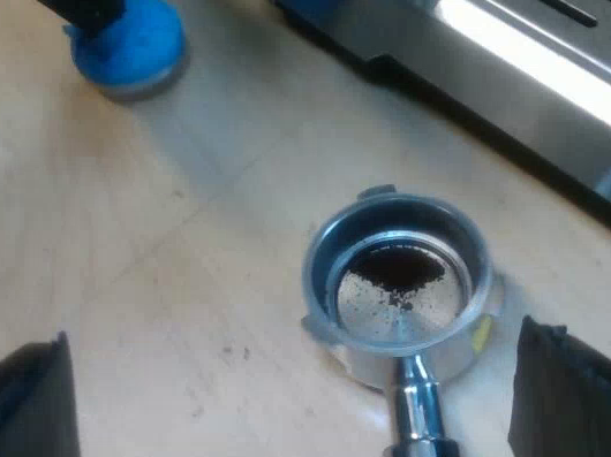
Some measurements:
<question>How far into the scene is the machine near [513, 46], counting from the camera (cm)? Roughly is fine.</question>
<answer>About 25 cm.</answer>
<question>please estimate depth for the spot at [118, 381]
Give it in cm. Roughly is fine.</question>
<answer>Close to 25 cm.</answer>
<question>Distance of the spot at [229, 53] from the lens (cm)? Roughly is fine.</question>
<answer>33 cm, roughly.</answer>
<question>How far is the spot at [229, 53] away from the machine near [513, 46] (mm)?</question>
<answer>Somewhere around 138 mm.</answer>
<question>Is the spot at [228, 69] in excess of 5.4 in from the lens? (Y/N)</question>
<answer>Y</answer>
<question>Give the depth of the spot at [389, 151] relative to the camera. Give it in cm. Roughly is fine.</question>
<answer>The camera is 30 cm from the spot at [389, 151].</answer>
